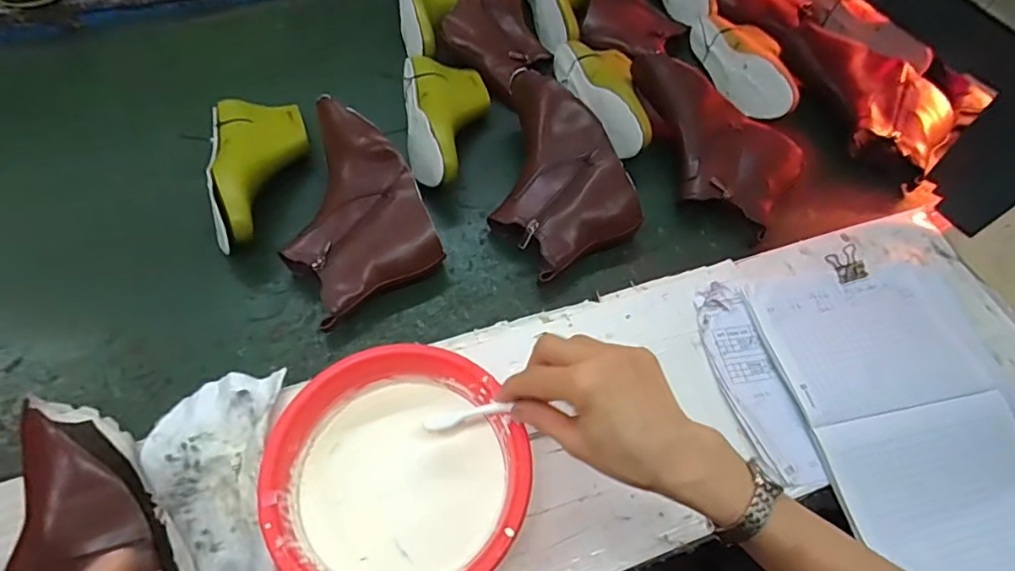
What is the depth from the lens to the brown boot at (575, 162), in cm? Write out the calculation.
Edges: (516, 74), (610, 245)
Physical size parallel to the image plane ≈ 23.1 cm
Size in pixels = √((610 − 516)² + (245 − 74)²) = 195 px
Focal length ≈ 540 px
Distance = focal length × physical size ÷ size in pixels = 540 × 23.1 ÷ 195 = 64.0 cm
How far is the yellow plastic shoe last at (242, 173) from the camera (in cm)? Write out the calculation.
Edges: (243, 100), (228, 255)
Physical size parallel to the image plane ≈ 18.6 cm
Size in pixels = √((243 − 228)² + (255 − 100)²) = 156 px
Distance = focal length × physical size ÷ size in pixels = 540 × 18.6 ÷ 156 = 64.4 cm
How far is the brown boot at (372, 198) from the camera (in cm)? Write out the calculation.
Edges: (323, 94), (425, 275)
Physical size parallel to the image plane ≈ 23.6 cm
Size in pixels = √((425 − 323)² + (275 − 94)²) = 208 px
Distance = focal length × physical size ÷ size in pixels = 540 × 23.6 ÷ 208 = 61.3 cm
